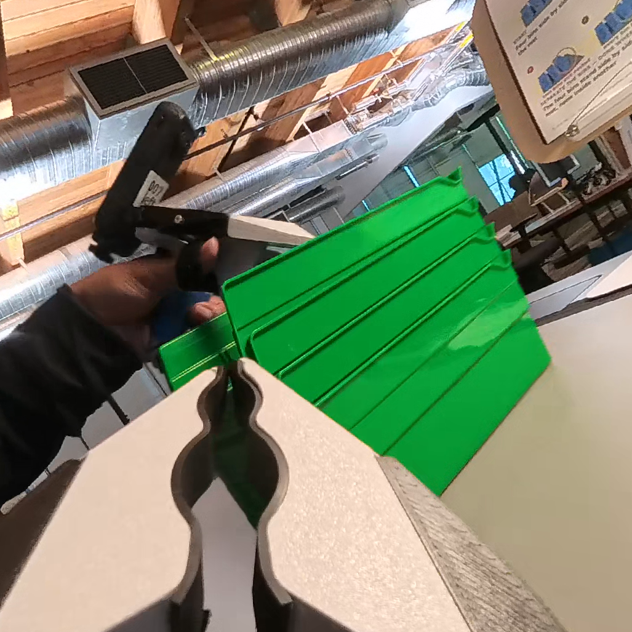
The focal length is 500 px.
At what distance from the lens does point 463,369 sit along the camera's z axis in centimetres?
37.7

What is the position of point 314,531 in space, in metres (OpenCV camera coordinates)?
(-0.001, 0.035, 0.077)

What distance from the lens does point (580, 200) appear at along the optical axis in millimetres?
4234

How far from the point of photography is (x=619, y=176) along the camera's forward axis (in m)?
4.245

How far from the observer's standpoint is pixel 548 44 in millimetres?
666

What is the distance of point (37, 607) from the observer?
0.056 meters

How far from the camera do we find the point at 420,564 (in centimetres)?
7.4

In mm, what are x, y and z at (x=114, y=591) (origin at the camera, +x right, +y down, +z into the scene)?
(-28, 39, 60)

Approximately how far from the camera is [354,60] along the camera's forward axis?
4523mm

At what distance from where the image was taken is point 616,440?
0.287m

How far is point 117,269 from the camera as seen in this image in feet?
1.255

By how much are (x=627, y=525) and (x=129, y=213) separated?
1.200 ft

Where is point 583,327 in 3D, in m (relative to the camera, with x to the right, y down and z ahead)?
(0.236, 0.020, 0.512)
